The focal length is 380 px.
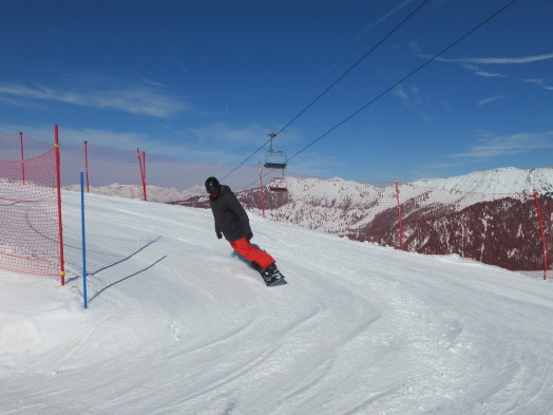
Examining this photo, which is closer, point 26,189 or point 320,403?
point 320,403

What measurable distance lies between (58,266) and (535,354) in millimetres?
6475

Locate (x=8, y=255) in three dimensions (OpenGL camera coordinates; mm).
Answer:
(-4337, -771, -5892)

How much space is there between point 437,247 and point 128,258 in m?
51.9

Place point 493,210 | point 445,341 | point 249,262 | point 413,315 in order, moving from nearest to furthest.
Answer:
point 445,341 < point 413,315 < point 249,262 < point 493,210

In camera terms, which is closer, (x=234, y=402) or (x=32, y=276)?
(x=234, y=402)

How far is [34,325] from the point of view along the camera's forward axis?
13.5 ft

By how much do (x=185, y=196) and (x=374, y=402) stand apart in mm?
26809

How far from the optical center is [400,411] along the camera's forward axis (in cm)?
268

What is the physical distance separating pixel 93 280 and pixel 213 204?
2.21 m

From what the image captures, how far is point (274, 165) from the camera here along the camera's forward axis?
20.3 metres

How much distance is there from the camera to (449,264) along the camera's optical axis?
28.6 feet

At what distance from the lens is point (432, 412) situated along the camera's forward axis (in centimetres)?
266

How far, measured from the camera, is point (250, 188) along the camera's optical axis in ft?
71.3

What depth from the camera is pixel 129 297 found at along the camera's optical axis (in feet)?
17.5

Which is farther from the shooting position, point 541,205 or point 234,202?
point 541,205

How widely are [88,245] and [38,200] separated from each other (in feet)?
21.1

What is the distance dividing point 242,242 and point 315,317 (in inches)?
74.7

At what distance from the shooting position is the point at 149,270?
6704 mm

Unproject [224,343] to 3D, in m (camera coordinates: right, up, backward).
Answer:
(-0.58, -1.50, -4.05)

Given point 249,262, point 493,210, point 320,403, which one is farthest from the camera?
point 493,210

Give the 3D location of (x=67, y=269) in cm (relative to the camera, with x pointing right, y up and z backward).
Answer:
(-334, -100, -583)

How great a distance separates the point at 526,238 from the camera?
81.4 feet
